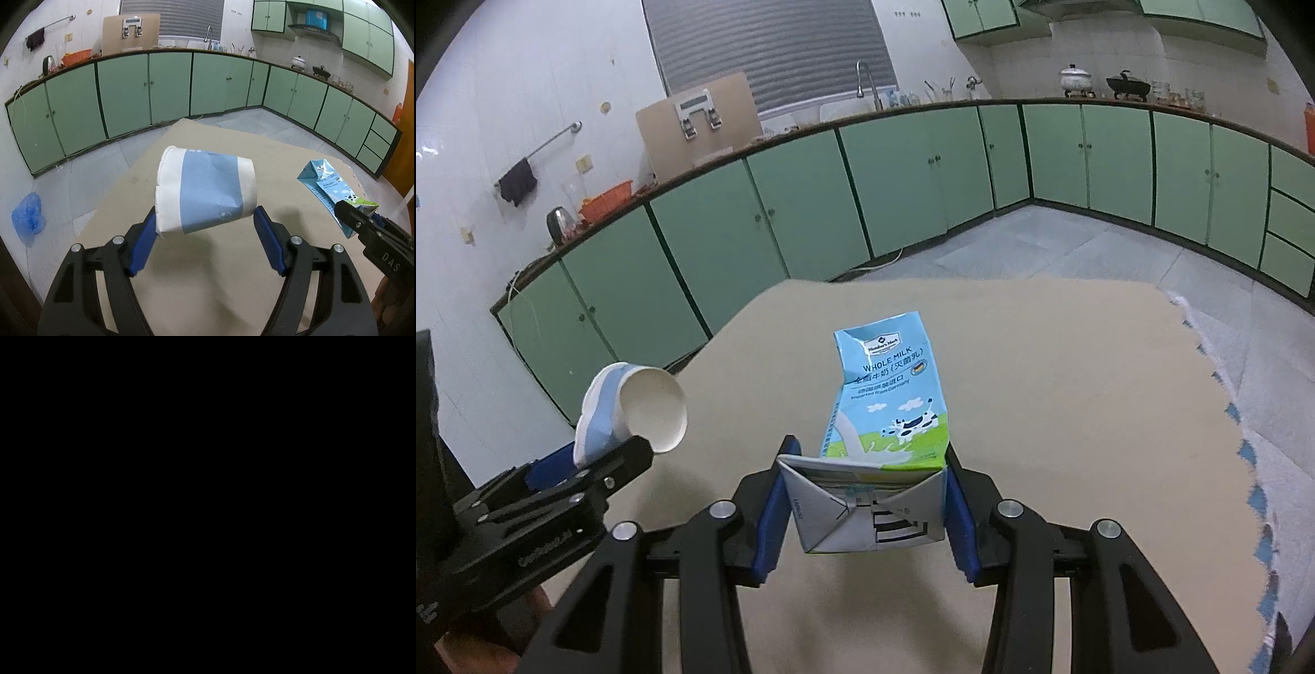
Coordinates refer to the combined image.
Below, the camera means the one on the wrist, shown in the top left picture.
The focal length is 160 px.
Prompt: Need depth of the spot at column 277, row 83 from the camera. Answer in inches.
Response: The camera is 77.8 inches from the spot at column 277, row 83.

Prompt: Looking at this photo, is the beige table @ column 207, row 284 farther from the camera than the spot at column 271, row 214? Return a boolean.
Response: false

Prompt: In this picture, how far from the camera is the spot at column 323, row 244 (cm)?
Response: Roughly 18.0 centimetres from the viewpoint.

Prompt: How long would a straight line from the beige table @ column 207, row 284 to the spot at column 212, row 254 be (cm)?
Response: About 4.1 centimetres apart.

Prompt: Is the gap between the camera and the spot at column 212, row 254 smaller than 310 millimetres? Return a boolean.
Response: true

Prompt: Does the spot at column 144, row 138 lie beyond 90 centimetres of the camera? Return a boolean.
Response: true

